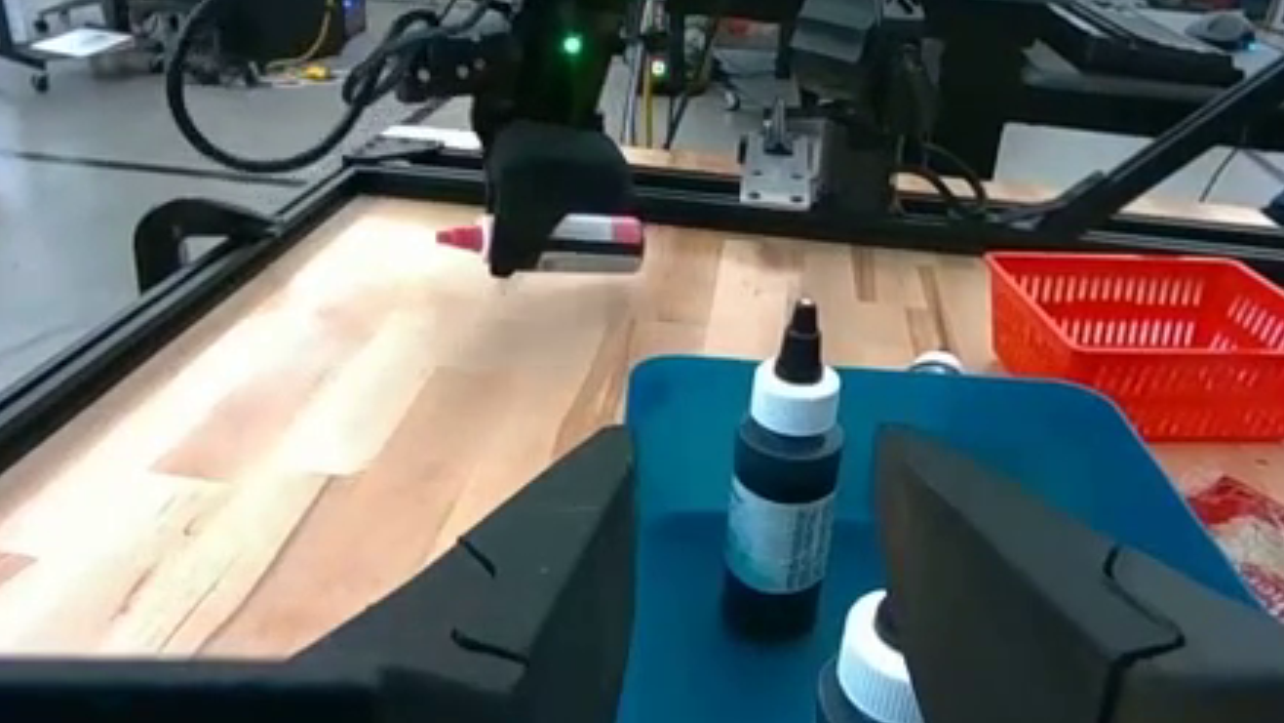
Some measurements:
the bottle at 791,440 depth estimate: 29.7 centimeters.
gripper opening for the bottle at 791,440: 3.3 centimeters.
